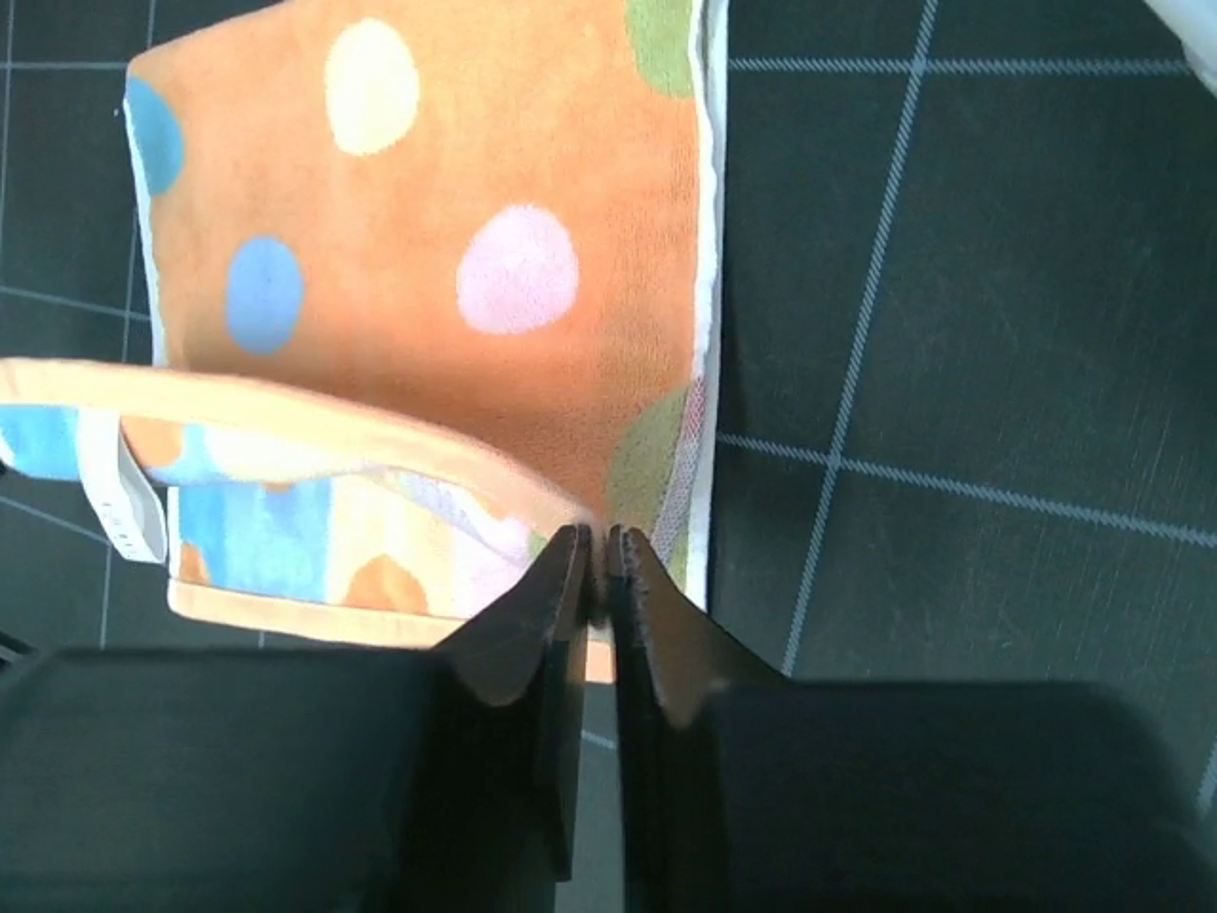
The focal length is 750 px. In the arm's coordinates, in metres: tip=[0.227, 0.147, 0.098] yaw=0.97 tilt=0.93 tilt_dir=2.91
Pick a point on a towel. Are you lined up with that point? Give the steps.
Towel: pixel (432, 223)
Where the gripper would land if it went straight down: (724, 508)
Gap right in the image: about -0.100 m
Gap up in the image: about 0.094 m
Image right, in the arm's axes = (cos(yaw), sin(yaw)) = (cos(0.97), sin(0.97)) = (0.565, 0.825)
Image up, in the arm's axes = (-sin(yaw), cos(yaw)) = (-0.825, 0.565)
Move = gap right * image right + gap up * image up = -0.100 * (0.565, 0.825) + 0.094 * (-0.825, 0.565) = (-0.134, -0.029) m
Target = tip + move = (0.227, 0.147) + (-0.134, -0.029) = (0.093, 0.118) m
Length of the move = sqrt((-0.134)^2 + (-0.029)^2) = 0.137 m
Lined up (within 0.02 m)? 0.137 >= 0.02, so no
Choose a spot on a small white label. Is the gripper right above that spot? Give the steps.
Small white label: pixel (124, 503)
Where the gripper would land if it went straight down: (724, 508)
Gap right in the image: about -0.184 m
Gap up in the image: about -0.002 m
Image right, in the arm's axes = (cos(yaw), sin(yaw)) = (cos(0.97), sin(0.97)) = (0.565, 0.825)
Image up, in the arm's axes = (-sin(yaw), cos(yaw)) = (-0.825, 0.565)
Move = gap right * image right + gap up * image up = -0.184 * (0.565, 0.825) + (-0.002) * (-0.825, 0.565) = (-0.102, -0.153) m
Target = tip + move = (0.227, 0.147) + (-0.102, -0.153) = (0.125, -0.006) m
Length of the move = sqrt((-0.102)^2 + (-0.153)^2) = 0.184 m
Lined up (within 0.02 m)? 0.184 >= 0.02, so no
